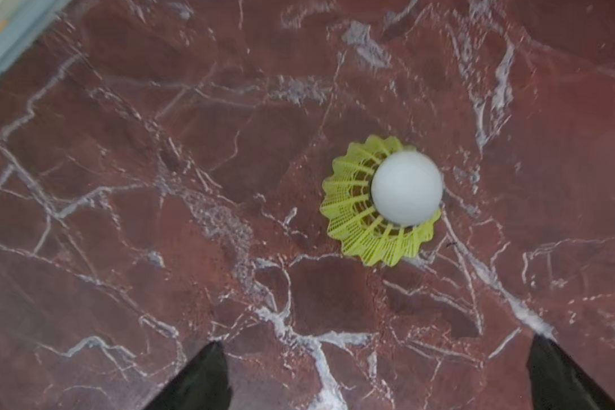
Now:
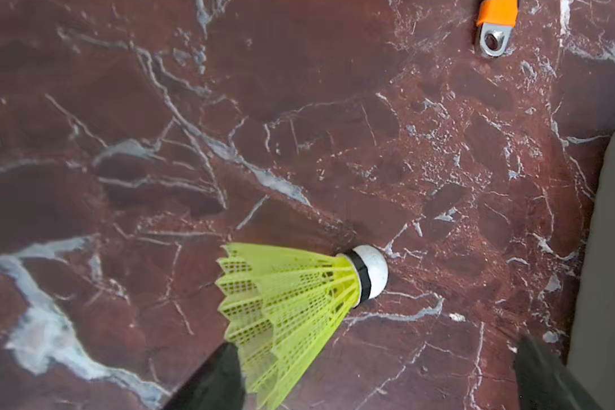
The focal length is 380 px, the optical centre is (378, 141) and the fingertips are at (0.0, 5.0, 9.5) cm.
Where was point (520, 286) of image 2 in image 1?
out of view
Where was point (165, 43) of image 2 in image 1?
[447, 160]
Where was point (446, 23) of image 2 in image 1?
out of view
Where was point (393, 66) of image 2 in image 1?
out of view
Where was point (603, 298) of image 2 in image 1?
out of view
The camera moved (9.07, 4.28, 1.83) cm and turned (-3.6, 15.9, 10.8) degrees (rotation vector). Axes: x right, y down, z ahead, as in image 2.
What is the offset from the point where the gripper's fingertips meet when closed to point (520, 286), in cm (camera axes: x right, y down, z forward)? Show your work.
Match in image 1: out of view, so can't triangulate
Estimated depth ≈ 25.1 cm
Right of the camera ≈ 9.4 cm
Down from the camera ≈ 9.0 cm
From the fingertips = (right, down, depth) − fingertips = (9.4, 9.0, 25.1) − (0.0, 5.0, 9.5) = (9.4, 4.0, 15.6) cm
Between the fingers? no
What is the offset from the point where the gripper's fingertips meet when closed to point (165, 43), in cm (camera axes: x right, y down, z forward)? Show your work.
Match in image 1: (447, 160)
Lens distortion: small
With the camera's turn undone = (447, 160) rotated by (3.6, -15.9, -10.8) degrees = (341, 133)
Disparity in x = 341 − 165 = 176 px
Pixels from centre = 341 − 378 = -37 px
Depth = (focal length × move right − pixels from centre × move ahead) / disparity = (380 × 9.07 − (-37) × 1.83) / 176 = (3446.6 − (-67.71)) / 176 = 3514.31 / 176 = 20.0 cm
Right of the camera ≈ -11.3 cm
Down from the camera ≈ -4.8 cm
From the fingertips = (right, down, depth) − fingertips = (-11.3, -4.8, 20.0) − (0.0, 5.0, 9.5) = (-11.3, -9.8, 10.5) cm
Between the fingers? no
